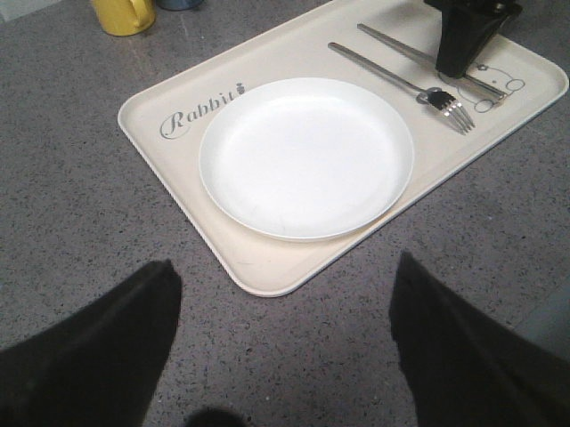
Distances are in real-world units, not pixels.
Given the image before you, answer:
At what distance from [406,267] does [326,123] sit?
319 mm

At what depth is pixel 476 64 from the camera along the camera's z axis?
45.4cm

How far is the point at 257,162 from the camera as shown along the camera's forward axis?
0.391 meters

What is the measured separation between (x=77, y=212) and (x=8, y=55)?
277 mm

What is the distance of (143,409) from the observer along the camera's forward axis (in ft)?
0.308

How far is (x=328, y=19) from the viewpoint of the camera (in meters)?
0.521

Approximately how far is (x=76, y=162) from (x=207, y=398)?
25.3 centimetres

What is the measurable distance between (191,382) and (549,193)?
310 mm

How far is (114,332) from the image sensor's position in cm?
8.2

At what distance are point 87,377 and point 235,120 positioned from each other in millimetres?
353

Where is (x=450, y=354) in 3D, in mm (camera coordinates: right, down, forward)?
(32, 31, 85)

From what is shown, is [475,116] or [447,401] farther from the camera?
[475,116]

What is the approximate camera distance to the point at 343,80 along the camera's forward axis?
1.493 ft

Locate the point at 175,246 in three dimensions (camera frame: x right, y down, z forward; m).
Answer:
(-0.088, 0.042, 0.349)

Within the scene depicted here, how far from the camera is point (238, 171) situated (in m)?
0.386

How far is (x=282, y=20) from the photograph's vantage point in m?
0.530

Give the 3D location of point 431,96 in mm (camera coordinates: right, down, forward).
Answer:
(140, -94, 422)

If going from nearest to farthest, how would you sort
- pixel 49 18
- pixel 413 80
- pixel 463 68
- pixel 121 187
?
1. pixel 121 187
2. pixel 463 68
3. pixel 413 80
4. pixel 49 18

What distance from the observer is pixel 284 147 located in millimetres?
401

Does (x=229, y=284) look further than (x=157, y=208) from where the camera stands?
No

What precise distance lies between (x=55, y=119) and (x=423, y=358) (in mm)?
455

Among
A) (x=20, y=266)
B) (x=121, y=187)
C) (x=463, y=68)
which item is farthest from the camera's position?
(x=463, y=68)

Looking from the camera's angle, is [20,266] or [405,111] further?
[405,111]
